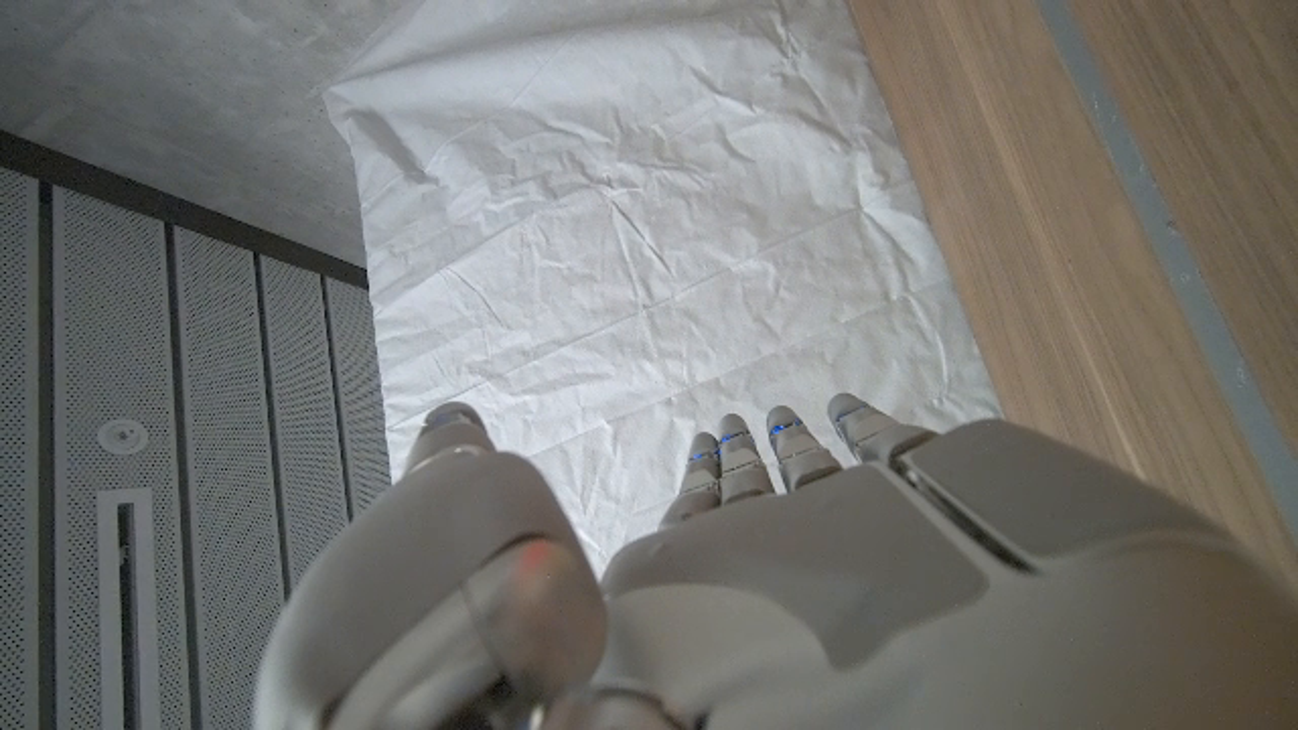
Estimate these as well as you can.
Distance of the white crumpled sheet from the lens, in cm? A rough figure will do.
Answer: 65 cm
